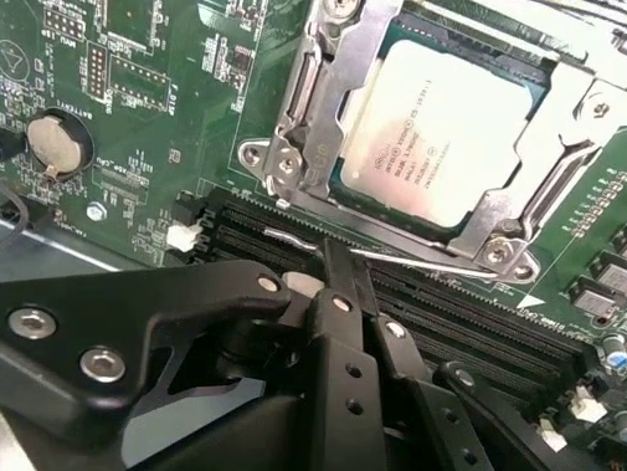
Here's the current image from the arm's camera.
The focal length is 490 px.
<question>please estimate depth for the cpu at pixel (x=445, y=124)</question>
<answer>13.1 centimeters.</answer>
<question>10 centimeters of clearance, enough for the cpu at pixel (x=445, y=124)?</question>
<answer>Yes.</answer>
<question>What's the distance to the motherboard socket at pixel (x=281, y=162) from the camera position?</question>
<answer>15.2 centimeters.</answer>
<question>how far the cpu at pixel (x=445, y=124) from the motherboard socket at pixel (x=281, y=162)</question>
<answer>5.0 centimeters.</answer>
